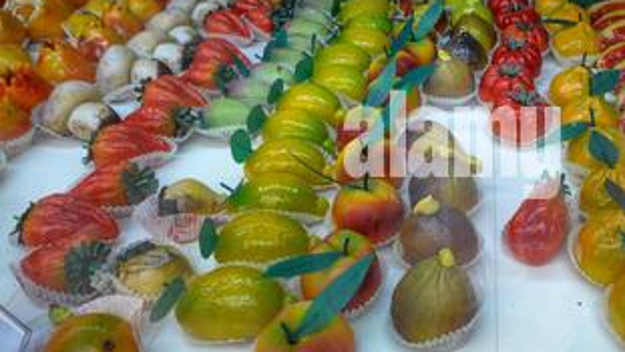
The estimated distance from the green marzipan leaf @ x=332, y=300 to point x=310, y=204 is 0.12 m.
Of the two, the green marzipan leaf @ x=332, y=300 and point x=203, y=127, the farther is point x=203, y=127.
From point x=203, y=127 to point x=292, y=350 it is 0.22 m.
The offset in depth of point x=310, y=204 relative to point x=292, y=350 is 0.10 m.
From the viewpoint of this photo, point x=555, y=320 is 0.45 m away.
